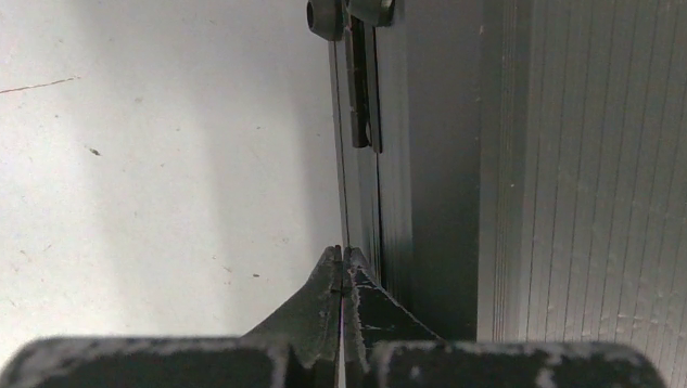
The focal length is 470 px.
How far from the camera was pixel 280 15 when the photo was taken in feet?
0.550

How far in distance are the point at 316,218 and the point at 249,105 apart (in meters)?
0.052

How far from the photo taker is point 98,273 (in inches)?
7.05

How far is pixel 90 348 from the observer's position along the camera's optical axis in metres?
0.034

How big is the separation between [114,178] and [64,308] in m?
0.056

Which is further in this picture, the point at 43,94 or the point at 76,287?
the point at 76,287

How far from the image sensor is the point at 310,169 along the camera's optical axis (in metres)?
0.186

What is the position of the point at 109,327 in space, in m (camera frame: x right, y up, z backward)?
(-0.094, -0.054, -0.186)

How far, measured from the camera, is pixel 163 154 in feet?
0.565

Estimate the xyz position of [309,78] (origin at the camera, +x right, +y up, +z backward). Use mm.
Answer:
(-13, 43, -176)

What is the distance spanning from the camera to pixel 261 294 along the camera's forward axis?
196 millimetres

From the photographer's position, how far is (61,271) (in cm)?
17.6

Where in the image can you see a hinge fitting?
(359, 92)

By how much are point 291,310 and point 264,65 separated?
0.107 metres

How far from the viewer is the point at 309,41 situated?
172 millimetres

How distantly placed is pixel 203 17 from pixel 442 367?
159mm
